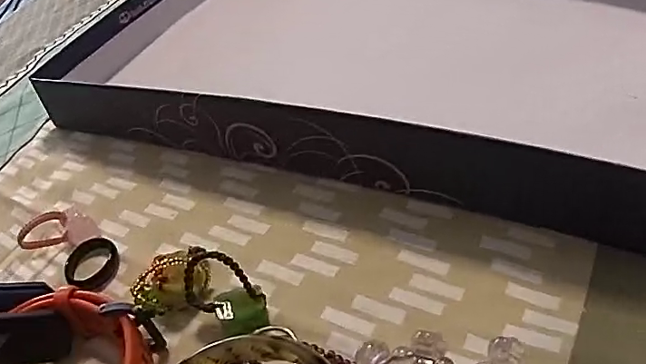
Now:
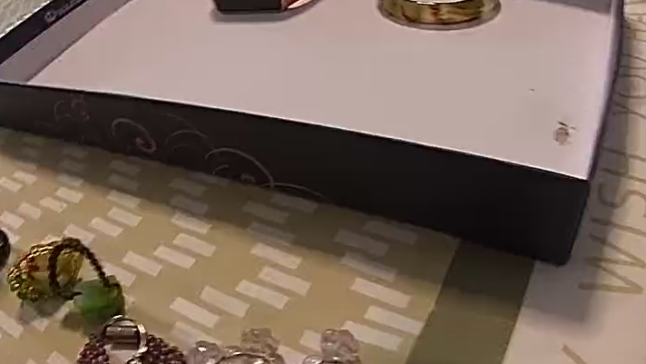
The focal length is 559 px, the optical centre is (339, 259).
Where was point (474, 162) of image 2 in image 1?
[625, 172]
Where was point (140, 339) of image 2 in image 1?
[295, 350]
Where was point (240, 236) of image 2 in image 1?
[382, 243]
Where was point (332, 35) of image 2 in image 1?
[430, 41]
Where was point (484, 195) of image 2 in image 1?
[628, 202]
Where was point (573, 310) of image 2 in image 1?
out of view
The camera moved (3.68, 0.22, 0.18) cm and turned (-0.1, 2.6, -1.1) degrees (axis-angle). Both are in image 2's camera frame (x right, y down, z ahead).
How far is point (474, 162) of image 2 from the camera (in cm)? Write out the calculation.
Match in image 1: (625, 172)
Lens distortion: too large to triangulate
Depth by eye ≈ 13.5 cm
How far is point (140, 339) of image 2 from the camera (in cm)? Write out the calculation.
Match in image 1: (295, 350)
Lens distortion: too large to triangulate
Depth by eye ≈ 15.2 cm
